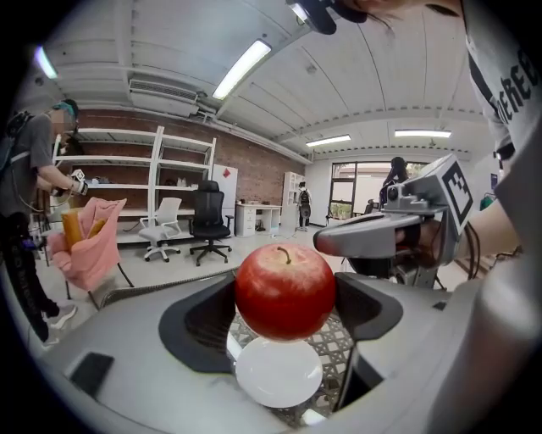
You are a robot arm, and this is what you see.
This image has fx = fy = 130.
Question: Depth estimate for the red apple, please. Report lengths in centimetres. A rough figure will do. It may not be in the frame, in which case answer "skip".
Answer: Roughly 8 centimeters.

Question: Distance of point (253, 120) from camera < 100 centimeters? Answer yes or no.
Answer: No.

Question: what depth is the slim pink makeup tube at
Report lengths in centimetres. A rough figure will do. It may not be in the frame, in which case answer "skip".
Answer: skip

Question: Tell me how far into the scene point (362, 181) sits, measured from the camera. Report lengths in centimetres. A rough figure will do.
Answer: Roughly 348 centimeters.

